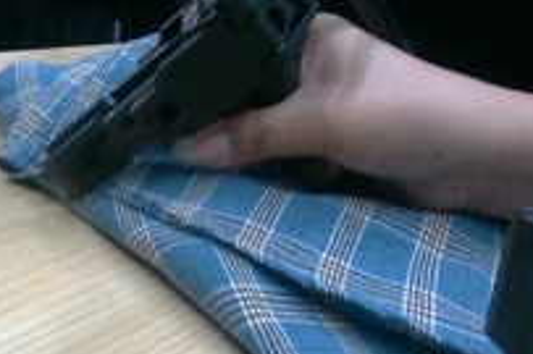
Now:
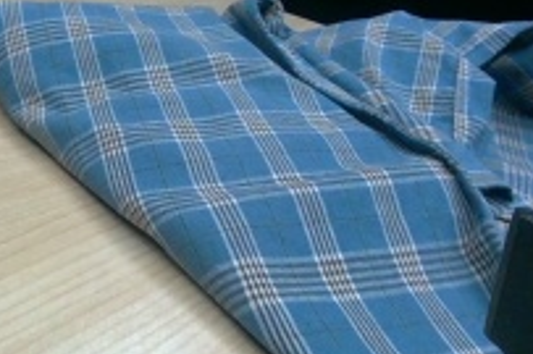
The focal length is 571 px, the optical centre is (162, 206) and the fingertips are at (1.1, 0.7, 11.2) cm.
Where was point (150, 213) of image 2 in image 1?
[155, 243]
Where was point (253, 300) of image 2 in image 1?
[250, 318]
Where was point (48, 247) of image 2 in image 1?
[61, 280]
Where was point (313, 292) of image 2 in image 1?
[306, 317]
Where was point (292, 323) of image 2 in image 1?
[287, 340]
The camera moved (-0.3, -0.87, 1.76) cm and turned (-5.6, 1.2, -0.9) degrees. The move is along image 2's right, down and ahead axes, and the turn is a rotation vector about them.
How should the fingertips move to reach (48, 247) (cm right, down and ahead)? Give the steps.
In image 1: (61, 280)
Lens distortion: small
Corrected for the turn = (61, 280) rotated by (5.6, -1.2, 0.9) degrees = (49, 222)
Parallax in y = 222 - 247 = -25 px
Pixels from centre = 222 - 206 = 16 px
Depth = (focal length * move down - pixels from centre * move ahead) / parallax = (571 * (-0.87) - 16 * 1.76) / (-25) = (-496.77 - 28.16) / (-25) = -524.93 / (-25) = 21.0 cm
Right of the camera = (x - centre x) * depth / focal length = (48 - 162) * 21.0 / 571 = -4.2 cm
Down from the camera = (y - centre y) * depth / focal length = (247 - 206) * 21.0 / 571 = 1.5 cm
Offset = (right, down, depth) - fingertips = (-4.2, 1.5, 21.0) - (1.1, 0.7, 11.2) = (-5.3, 0.8, 9.8) cm
Between the fingers? no
